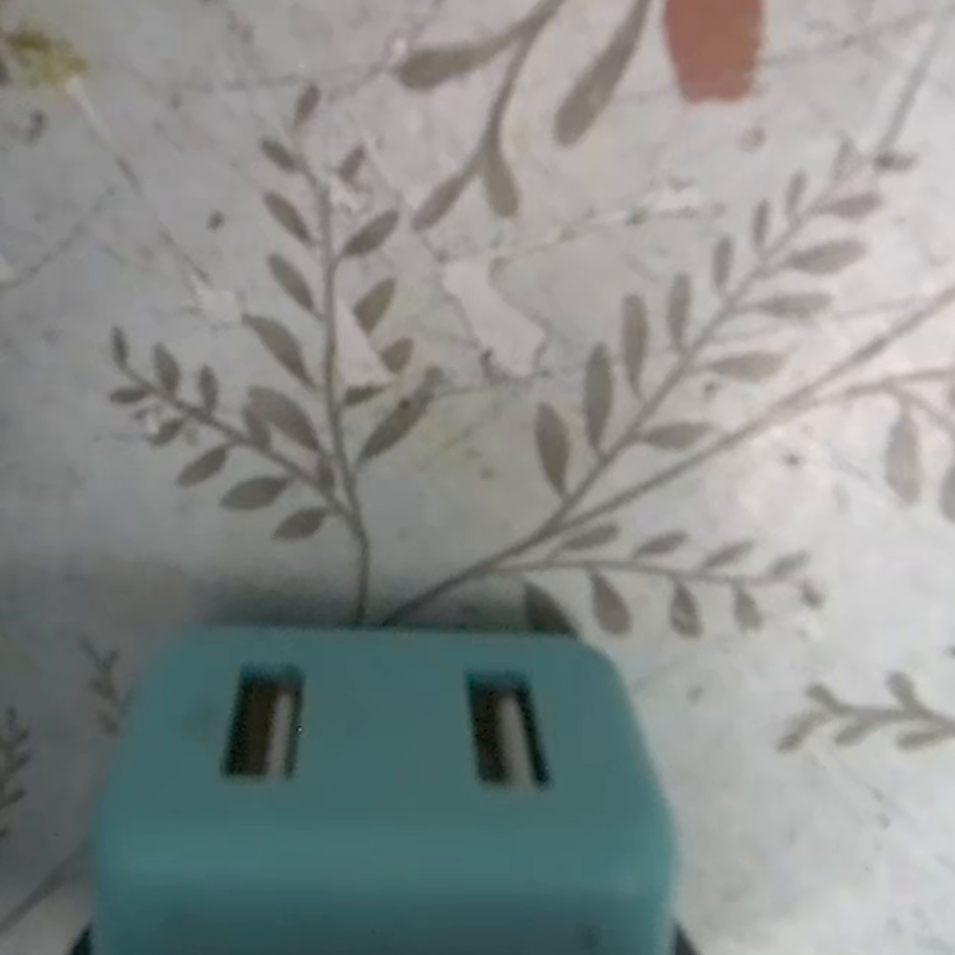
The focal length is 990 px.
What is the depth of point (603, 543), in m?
0.085
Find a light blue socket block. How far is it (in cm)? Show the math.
Pixel: (385, 939)
Endpoints: (91, 941), (674, 941)
Size in pixels = 674 - 91 = 583 px
Physical size: about 3.8 cm
Depth = focal length * physical size / size in pixels = 990 * 3.8 / 583 = 6.5 cm
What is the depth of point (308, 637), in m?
0.082
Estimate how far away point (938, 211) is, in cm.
7.5
